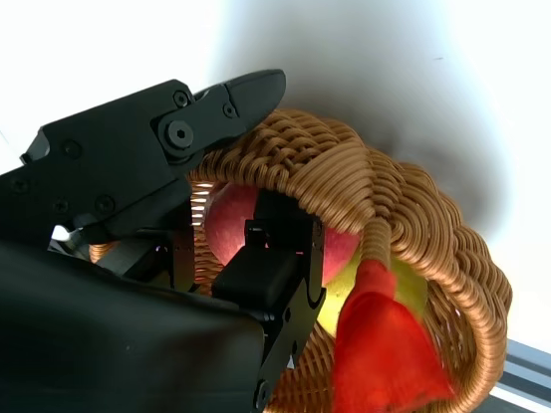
1. Under 30 cm from the camera, the surface at (378, 17)? Reply YES or NO.
YES
2. Is the surface at (137, 75) or the surface at (385, 115) the nearer one?
The surface at (385, 115)
3. Next: the surface at (398, 18) or the surface at (287, 39), which is closer to the camera?
The surface at (398, 18)
